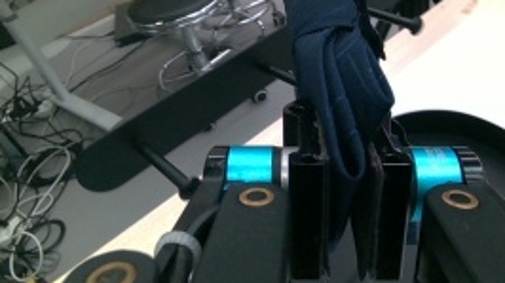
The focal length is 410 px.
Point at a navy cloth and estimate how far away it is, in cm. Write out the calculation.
Pixel: (344, 86)
Edges: (297, 66), (373, 48)
Size in the image = sqrt((373 - 297)**2 + (66 - 48)**2) = 78 px
True size ~ 1.9 cm
Distance = focal length * true size / size in the image = 410 * 1.9 / 78 = 10.0 cm
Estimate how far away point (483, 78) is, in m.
0.428
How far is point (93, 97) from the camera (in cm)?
171.7
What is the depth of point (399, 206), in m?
0.084
